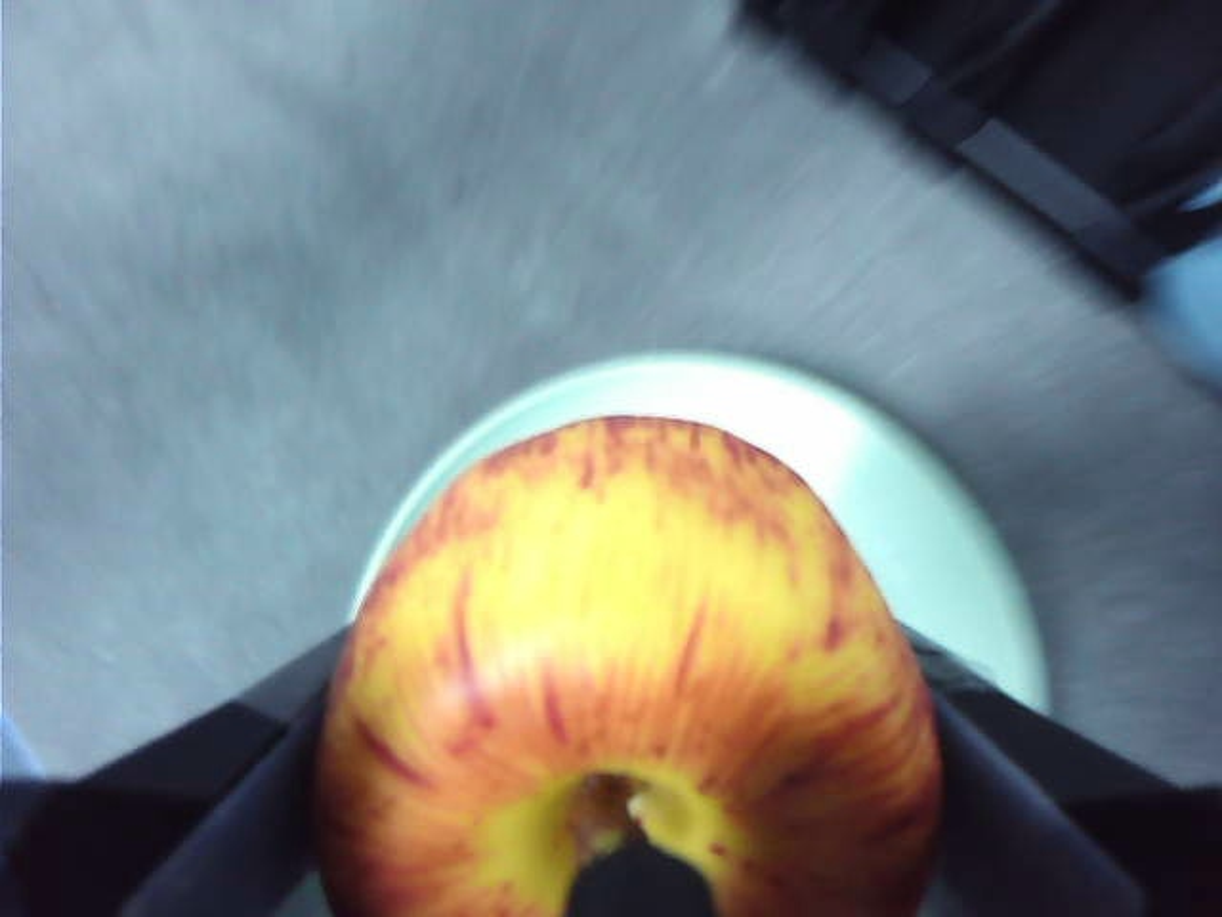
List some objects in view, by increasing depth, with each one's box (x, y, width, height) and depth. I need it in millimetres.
light green plate: [349, 353, 697, 358], 248 mm
black plastic object: [743, 0, 479, 292], 279 mm

